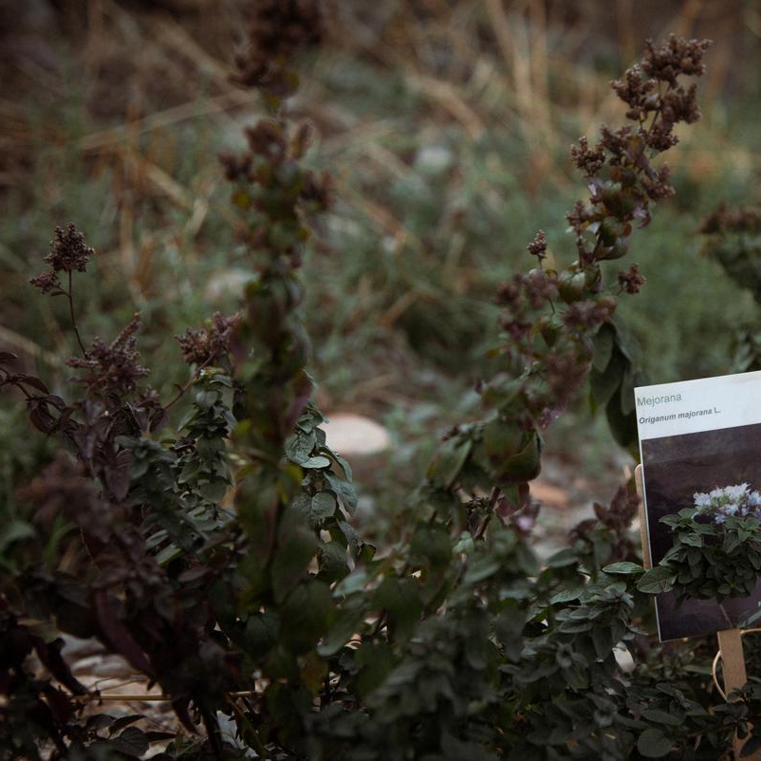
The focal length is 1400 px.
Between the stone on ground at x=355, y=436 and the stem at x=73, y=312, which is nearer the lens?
stem
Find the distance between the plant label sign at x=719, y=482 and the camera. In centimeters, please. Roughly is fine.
78
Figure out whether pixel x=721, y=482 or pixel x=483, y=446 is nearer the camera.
pixel x=483, y=446
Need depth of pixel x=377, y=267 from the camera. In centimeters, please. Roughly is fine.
151
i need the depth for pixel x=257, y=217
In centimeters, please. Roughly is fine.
63
